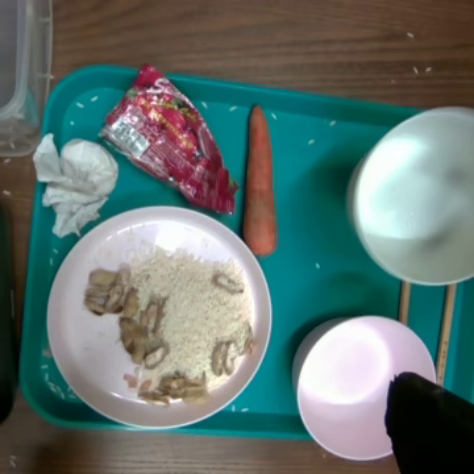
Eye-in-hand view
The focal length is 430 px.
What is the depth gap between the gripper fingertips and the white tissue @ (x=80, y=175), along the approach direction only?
24.9 centimeters in the pointing direction.
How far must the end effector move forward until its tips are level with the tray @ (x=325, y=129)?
32.1 centimeters ahead.
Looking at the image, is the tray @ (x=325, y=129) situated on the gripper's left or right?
My answer: right.
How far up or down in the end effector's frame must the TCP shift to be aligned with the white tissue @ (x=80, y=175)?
The TCP, moving up or down in the gripper's own frame to center on the white tissue @ (x=80, y=175), needs to go 3.0 centimeters down.
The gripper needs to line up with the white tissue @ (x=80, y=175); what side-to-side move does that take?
Around 8.1 centimeters to the left.
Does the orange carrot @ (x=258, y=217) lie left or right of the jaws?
My answer: right.
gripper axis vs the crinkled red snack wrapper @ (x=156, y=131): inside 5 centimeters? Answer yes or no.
yes
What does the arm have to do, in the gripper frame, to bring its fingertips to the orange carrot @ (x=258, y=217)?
Go 6.1 centimeters to the right, 6.9 centimeters down and 25.7 centimeters forward.
